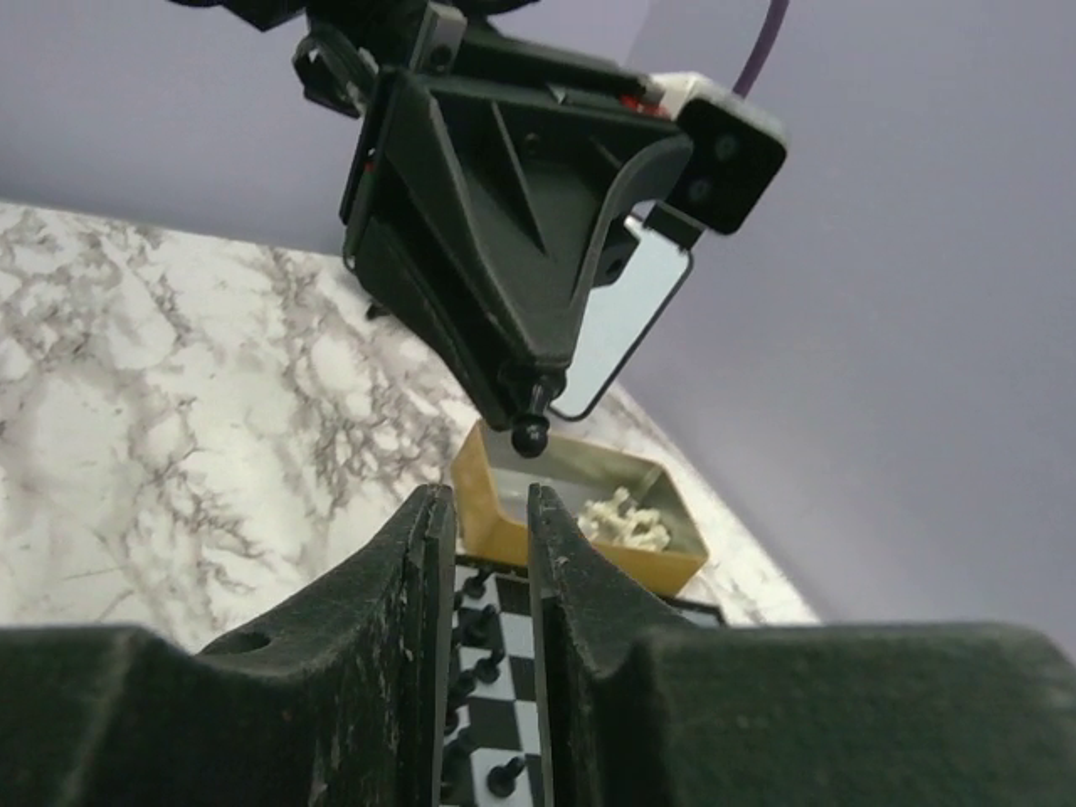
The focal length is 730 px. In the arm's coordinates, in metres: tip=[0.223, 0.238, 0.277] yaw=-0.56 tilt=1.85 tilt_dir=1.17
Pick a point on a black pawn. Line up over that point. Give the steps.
Black pawn: pixel (503, 774)
Spot straight below the gripper: below the image
Gap right in the image ≈ 0.118 m
Gap up in the image ≈ 0.106 m
Image right, in the arm's axes = (cos(yaw), sin(yaw)) = (cos(-0.56), sin(-0.56)) = (0.847, -0.531)
Image up, in the arm's axes = (-sin(yaw), cos(yaw)) = (0.531, 0.847)
Move = gap right · image right + gap up · image up = 0.118 · (0.847, -0.531) + 0.106 · (0.531, 0.847) = (0.156, 0.027) m
Target = tip + move = (0.223, 0.238) + (0.156, 0.027) = (0.379, 0.265) m
Distance to move = √(0.156² + 0.027²) = 0.158 m
Lined up before moving (within 0.02 m)? 0.158 ≥ 0.02, so no
